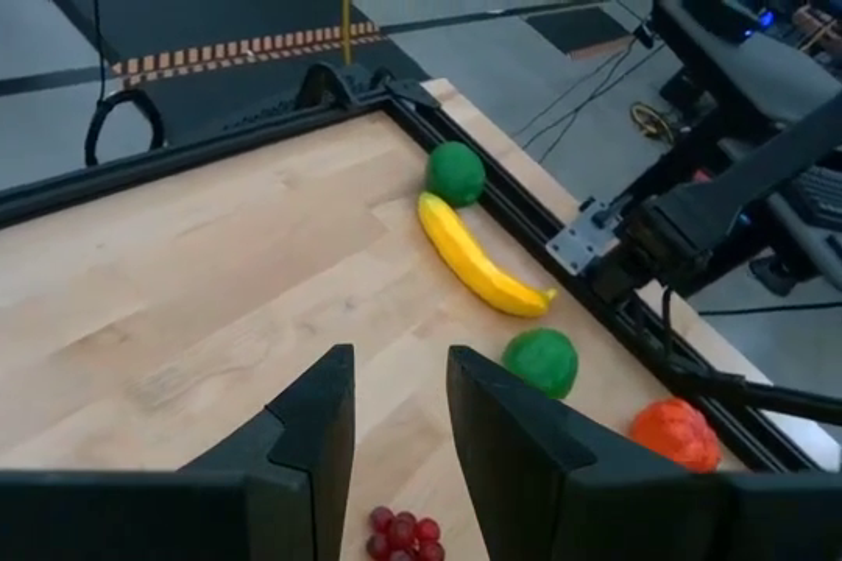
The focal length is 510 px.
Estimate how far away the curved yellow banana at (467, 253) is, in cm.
54.9
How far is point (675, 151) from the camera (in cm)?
106.2
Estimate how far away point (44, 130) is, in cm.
145.8
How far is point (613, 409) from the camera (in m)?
0.525
